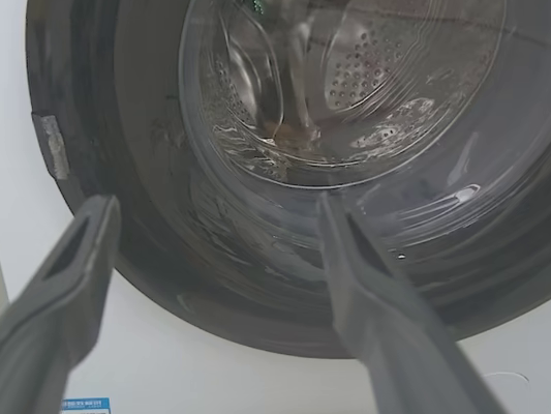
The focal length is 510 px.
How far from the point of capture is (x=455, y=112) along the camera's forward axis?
461 mm

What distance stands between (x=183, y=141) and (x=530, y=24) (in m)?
0.281

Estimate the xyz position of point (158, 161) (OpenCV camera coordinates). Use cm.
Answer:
(-8.6, -3.4, 36.9)

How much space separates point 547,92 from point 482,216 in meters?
0.113

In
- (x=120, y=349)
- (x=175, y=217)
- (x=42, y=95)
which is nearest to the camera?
(x=42, y=95)

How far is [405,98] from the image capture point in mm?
456

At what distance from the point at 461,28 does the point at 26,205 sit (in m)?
0.379

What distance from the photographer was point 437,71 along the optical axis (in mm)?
443

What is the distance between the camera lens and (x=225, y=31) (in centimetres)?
37.4

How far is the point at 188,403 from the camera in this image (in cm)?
54.9

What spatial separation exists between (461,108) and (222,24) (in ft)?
0.744

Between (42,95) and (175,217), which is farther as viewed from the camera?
(175,217)

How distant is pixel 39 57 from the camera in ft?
0.991

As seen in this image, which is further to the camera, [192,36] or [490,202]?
[490,202]

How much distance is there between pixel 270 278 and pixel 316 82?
0.173 meters

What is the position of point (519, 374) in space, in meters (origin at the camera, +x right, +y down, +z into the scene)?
(0.277, 0.190, 0.612)

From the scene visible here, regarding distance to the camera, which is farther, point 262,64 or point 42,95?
point 262,64

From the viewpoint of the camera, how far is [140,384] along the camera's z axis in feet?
1.706

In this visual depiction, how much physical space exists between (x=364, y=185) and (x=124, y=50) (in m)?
0.249

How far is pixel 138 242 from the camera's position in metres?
0.385

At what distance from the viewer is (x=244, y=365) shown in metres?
0.529

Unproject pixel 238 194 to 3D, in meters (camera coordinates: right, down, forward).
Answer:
(-0.031, -0.011, 0.417)

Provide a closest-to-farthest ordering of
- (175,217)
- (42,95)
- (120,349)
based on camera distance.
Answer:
(42,95)
(175,217)
(120,349)
